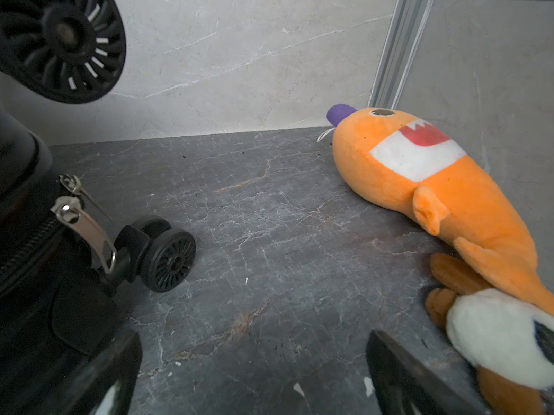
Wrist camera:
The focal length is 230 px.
Q: What's the distance from my viewpoint to the spot at (471, 205)? Don't use digits.
A: twenty-two centimetres
Q: The seam track @ (1, 278) is how far from the camera? Don't use digits.
A: nine centimetres
Q: Depth-wise, the orange plush toy @ (441, 187) or the spot at (446, 387): which comes first?
A: the spot at (446, 387)
Q: Next, the distance between the caster wheel @ (169, 264) and the small brown-and-white plush @ (512, 341). Don't use digits.
A: twenty-four centimetres
